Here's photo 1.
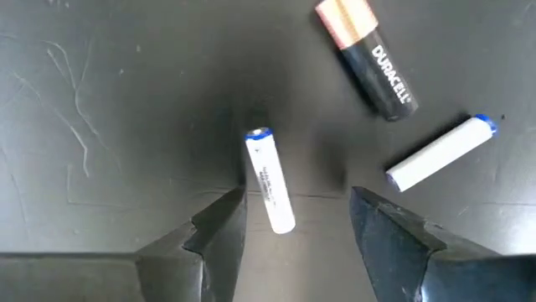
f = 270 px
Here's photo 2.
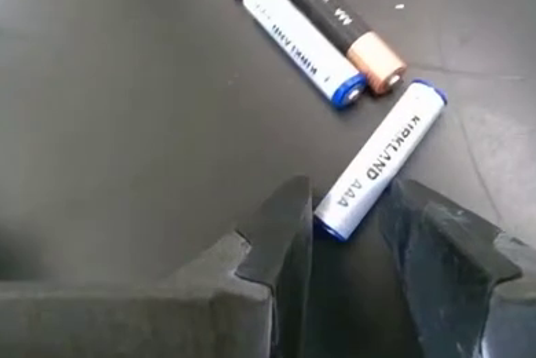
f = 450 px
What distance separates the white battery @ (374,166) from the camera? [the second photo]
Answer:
3.8 inches
